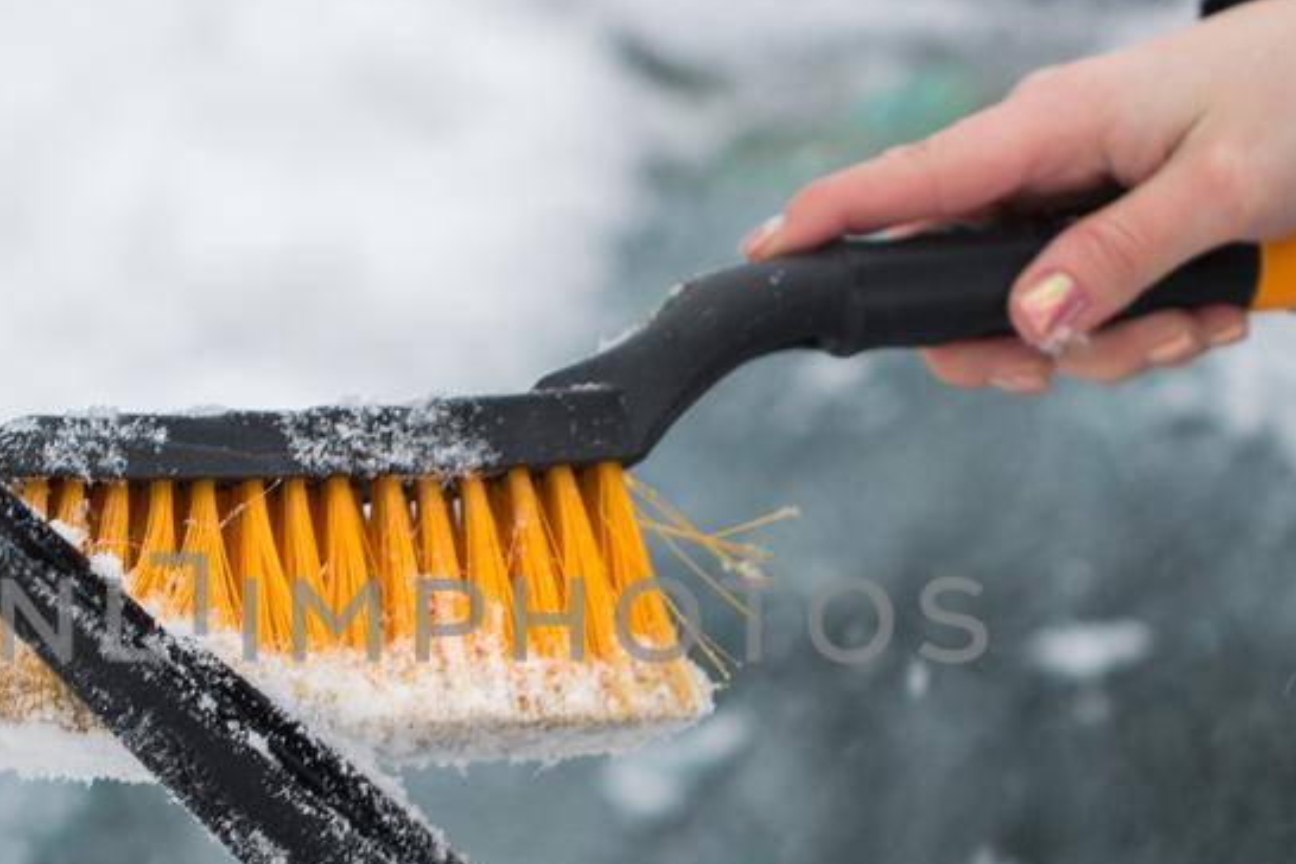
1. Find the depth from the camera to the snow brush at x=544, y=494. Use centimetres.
74.1 centimetres, roughly.
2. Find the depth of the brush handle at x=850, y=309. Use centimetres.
74.9 centimetres, roughly.
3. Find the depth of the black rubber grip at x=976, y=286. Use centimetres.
75.5 centimetres, roughly.
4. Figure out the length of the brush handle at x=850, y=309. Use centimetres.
Around 15.9 centimetres long.
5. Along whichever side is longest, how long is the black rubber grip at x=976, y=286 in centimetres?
10.4 centimetres, roughly.
